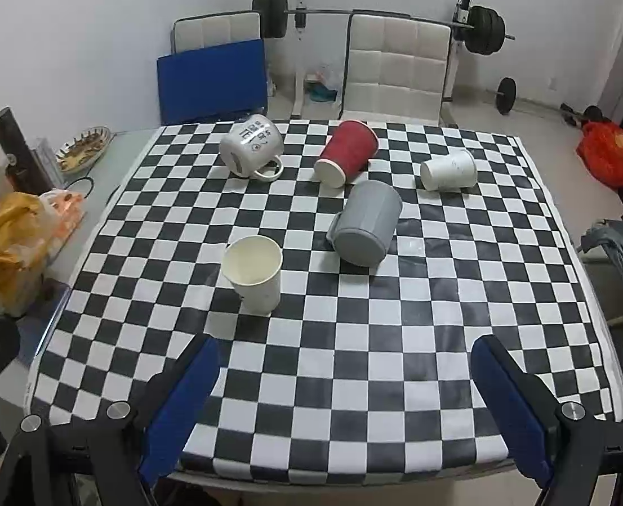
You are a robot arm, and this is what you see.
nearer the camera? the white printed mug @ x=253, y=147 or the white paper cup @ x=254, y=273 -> white paper cup
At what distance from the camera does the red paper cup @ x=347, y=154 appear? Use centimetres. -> 55.6
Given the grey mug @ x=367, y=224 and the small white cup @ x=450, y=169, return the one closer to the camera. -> grey mug
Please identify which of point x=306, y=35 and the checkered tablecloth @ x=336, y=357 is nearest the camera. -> checkered tablecloth @ x=336, y=357
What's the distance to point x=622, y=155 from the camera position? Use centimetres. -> 145.4
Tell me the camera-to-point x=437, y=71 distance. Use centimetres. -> 113.3
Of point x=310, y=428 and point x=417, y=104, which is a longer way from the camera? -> point x=417, y=104
